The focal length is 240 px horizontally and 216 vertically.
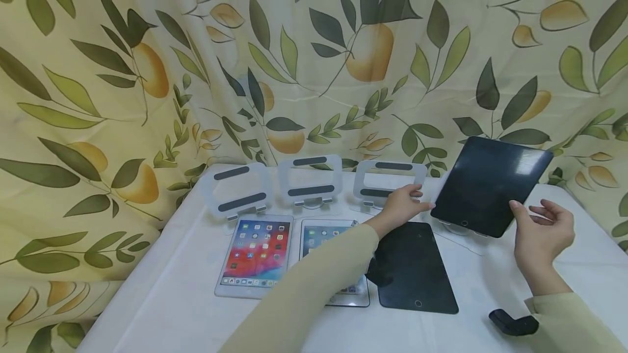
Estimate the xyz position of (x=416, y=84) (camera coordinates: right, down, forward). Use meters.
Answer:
(0.236, -0.216, 0.493)

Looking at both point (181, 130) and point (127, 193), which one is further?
point (181, 130)

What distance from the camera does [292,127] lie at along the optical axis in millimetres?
605

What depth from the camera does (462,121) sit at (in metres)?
0.531

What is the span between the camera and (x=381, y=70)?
1.604 ft

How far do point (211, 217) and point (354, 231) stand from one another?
0.380 m

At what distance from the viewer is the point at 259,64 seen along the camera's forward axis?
497mm

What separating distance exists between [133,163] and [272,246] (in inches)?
14.63

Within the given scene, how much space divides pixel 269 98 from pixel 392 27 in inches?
11.42

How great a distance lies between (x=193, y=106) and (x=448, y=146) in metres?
0.672

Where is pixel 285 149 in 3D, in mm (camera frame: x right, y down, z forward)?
(-52, -86, 669)

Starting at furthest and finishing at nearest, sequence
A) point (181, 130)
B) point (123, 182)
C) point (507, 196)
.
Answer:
point (181, 130), point (123, 182), point (507, 196)

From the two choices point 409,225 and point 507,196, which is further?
point 409,225

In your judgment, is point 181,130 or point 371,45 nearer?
point 371,45

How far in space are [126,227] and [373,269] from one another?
50.0 cm

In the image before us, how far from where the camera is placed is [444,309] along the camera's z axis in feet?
1.355

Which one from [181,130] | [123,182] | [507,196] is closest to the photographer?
[507,196]

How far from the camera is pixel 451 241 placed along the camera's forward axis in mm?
514

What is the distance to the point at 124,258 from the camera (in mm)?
499

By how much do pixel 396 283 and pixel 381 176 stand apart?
33.3 cm

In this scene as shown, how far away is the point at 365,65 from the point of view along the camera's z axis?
474mm

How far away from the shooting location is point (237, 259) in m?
0.495

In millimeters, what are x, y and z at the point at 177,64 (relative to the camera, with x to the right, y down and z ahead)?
(-296, -291, 549)
